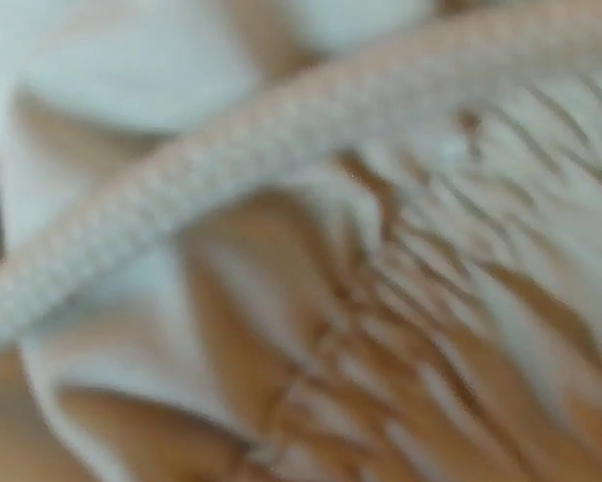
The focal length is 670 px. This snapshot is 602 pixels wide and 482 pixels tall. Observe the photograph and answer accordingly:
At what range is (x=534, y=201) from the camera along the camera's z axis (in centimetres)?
7.9

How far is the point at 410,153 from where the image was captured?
79 millimetres

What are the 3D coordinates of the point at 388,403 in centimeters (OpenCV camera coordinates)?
(1.1, 1.9, 7.6)

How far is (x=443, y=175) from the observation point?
0.260 feet

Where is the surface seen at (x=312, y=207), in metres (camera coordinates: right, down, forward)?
(0.001, -0.004, 0.080)

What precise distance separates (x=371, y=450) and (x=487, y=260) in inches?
1.06

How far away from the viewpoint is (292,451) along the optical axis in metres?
0.072

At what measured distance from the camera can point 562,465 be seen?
7.8 cm

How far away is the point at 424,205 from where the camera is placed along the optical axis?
80 mm

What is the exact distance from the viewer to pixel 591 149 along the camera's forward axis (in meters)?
0.078

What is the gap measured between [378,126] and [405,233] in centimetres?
1.3

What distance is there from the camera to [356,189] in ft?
0.261

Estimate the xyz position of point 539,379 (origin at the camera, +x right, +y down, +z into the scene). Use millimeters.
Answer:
(31, 16, 78)

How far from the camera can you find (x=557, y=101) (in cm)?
7.8
